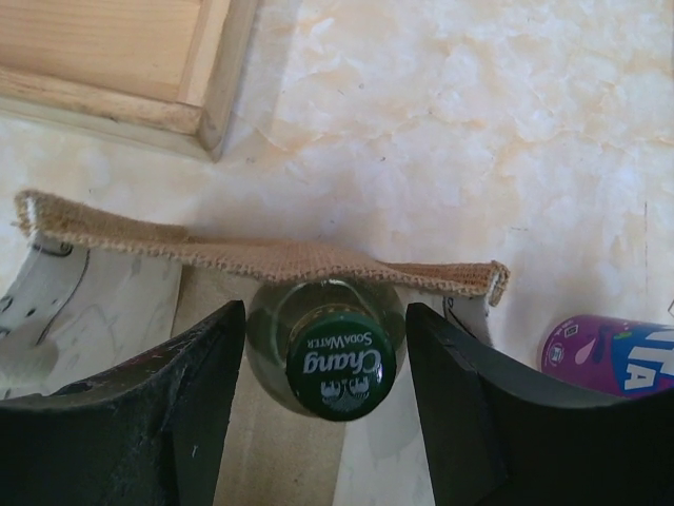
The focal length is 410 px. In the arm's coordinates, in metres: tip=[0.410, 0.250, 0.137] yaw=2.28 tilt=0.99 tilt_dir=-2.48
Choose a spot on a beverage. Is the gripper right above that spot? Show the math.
Beverage: at (326, 364)
Spot straight below the gripper: (326, 312)
Error right in the picture ~ -0.003 m
Error up in the picture ~ -0.011 m
Picture right, in the arm's axes = (cos(yaw), sin(yaw)) = (cos(2.28), sin(2.28)) = (-0.651, 0.759)
Picture up, in the arm's axes = (-sin(yaw), cos(yaw)) = (-0.759, -0.651)
Move = error right * picture right + error up * picture up = -0.003 * (-0.651, 0.759) + (-0.011) * (-0.759, -0.651) = (0.010, 0.005) m
Goal = tip + move = (0.410, 0.250) + (0.010, 0.005) = (0.420, 0.255) m
Distance to move = sqrt(0.010**2 + 0.005**2) = 0.011 m
Lined up (within 0.02 m)? 0.011 < 0.02, so yes
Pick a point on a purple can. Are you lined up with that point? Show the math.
Purple can: at (611, 353)
Spot straight below the gripper: (326, 312)
Error right in the picture ~ 0.154 m
Error up in the picture ~ -0.024 m
Picture right, in the arm's axes = (cos(yaw), sin(yaw)) = (cos(2.28), sin(2.28)) = (-0.651, 0.759)
Picture up, in the arm's axes = (-sin(yaw), cos(yaw)) = (-0.759, -0.651)
Move = error right * picture right + error up * picture up = 0.154 * (-0.651, 0.759) + (-0.024) * (-0.759, -0.651) = (-0.082, 0.133) m
Goal = tip + move = (0.410, 0.250) + (-0.082, 0.133) = (0.328, 0.383) m
Distance to move = sqrt((-0.082)**2 + 0.133**2) = 0.156 m
Lined up (within 0.02 m)? 0.156 >= 0.02, so no
